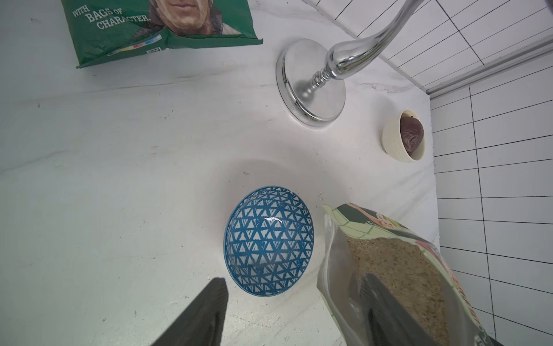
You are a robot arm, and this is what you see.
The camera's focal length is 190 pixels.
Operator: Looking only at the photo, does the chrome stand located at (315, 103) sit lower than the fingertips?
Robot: no
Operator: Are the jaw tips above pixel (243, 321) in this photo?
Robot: yes
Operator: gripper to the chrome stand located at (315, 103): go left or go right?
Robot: right
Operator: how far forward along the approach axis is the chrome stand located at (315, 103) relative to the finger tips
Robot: 0.290m
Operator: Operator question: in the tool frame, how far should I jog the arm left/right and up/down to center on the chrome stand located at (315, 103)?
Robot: 0.057m right / 0.036m up
